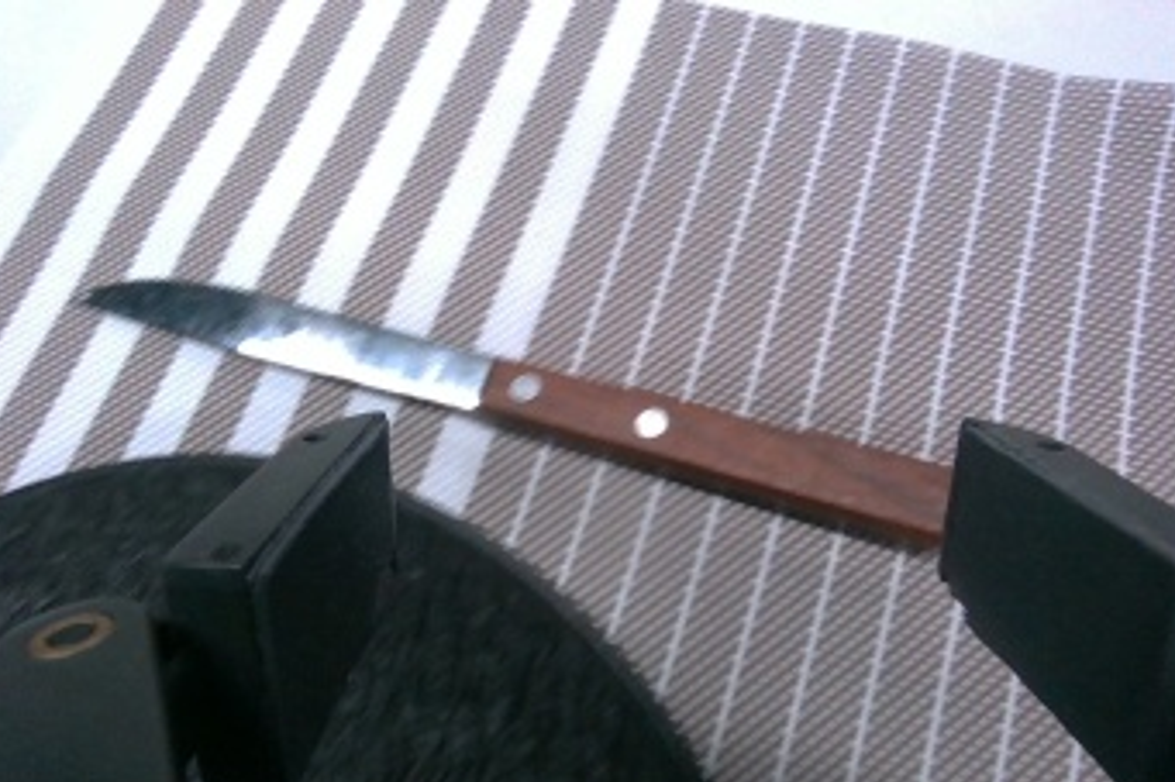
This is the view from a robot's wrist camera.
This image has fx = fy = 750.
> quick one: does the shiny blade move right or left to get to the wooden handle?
Right.
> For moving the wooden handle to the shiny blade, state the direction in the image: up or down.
Up.
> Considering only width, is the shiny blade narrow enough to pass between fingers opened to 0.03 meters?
Yes.
